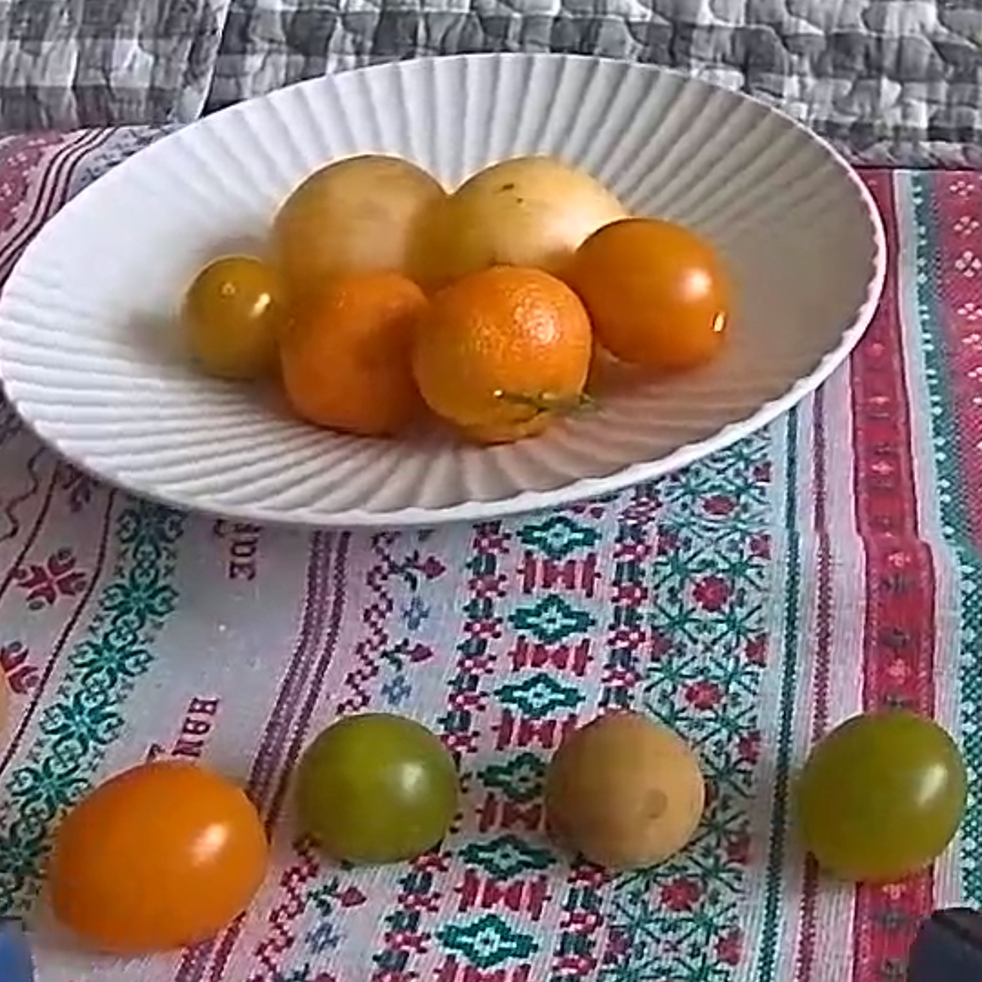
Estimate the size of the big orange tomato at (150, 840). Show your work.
Actual size ≈ 3.2 cm
Edge pixels: (127, 770), (187, 948)
Size in the image = √((187 - 127)² + (948 - 770)²) = 188 px
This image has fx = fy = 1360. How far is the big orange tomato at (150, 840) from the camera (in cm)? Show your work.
Depth = focal length × actual size / size in the image = 1360 × 3.2 / 188 = 23.1 cm
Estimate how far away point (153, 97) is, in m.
0.443
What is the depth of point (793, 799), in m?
0.241
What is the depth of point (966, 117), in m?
0.369
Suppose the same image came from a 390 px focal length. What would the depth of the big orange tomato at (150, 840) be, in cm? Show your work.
Depth = focal length × actual size / size in the image = 390 × 3.2 / 188 = 6.6 cm
